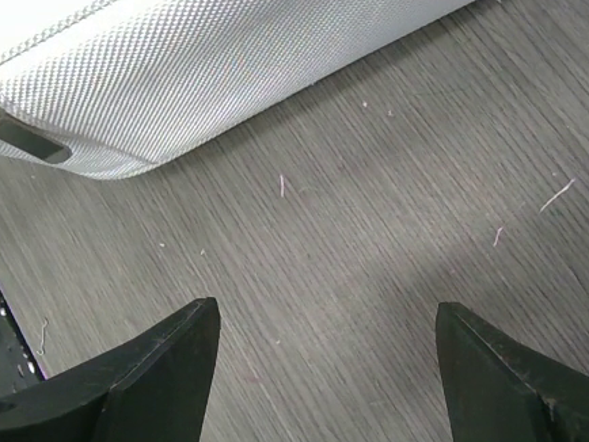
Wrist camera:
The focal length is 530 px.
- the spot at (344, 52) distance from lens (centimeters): 20.0
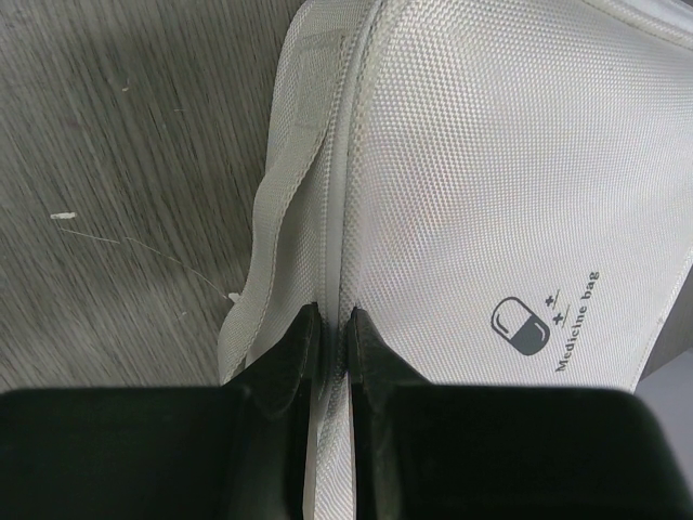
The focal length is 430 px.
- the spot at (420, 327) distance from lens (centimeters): 15.8
